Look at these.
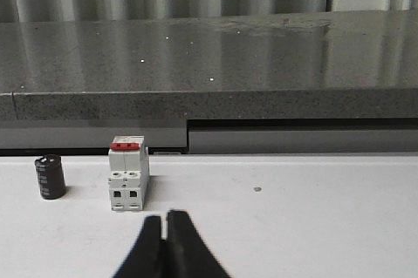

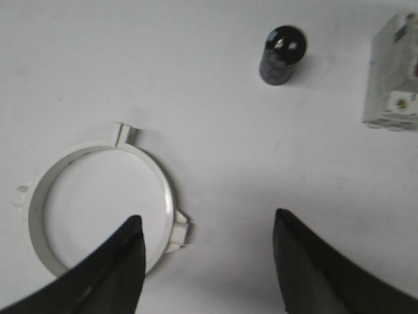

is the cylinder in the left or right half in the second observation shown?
Right.

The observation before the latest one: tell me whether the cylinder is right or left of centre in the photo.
Left.

